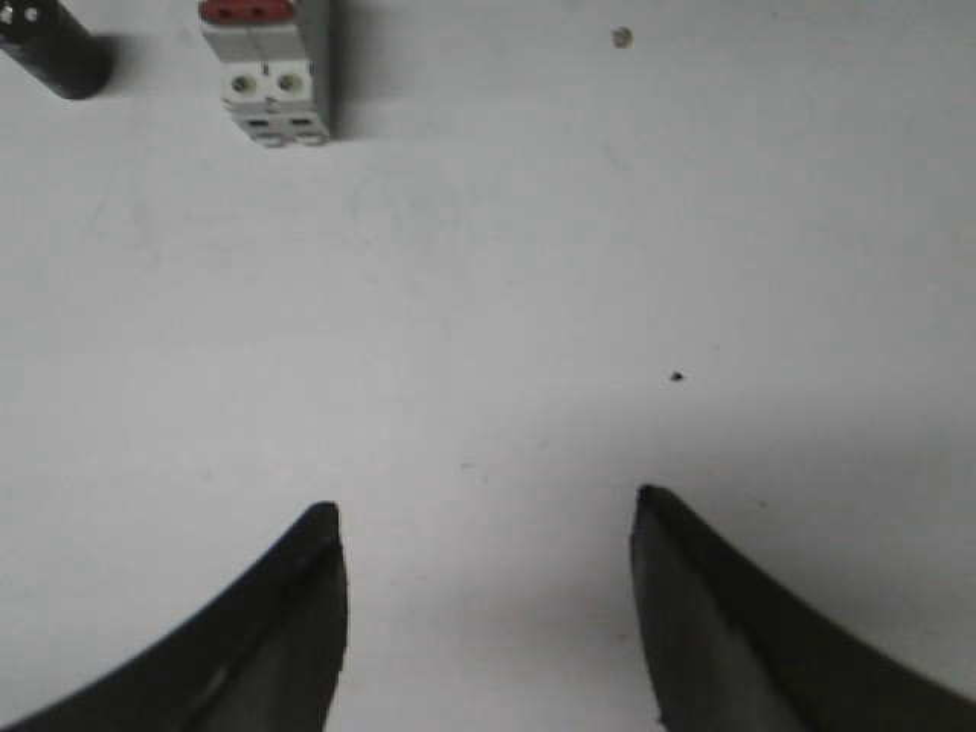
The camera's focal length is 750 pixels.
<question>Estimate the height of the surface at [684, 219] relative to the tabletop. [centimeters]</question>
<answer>0.0 cm</answer>
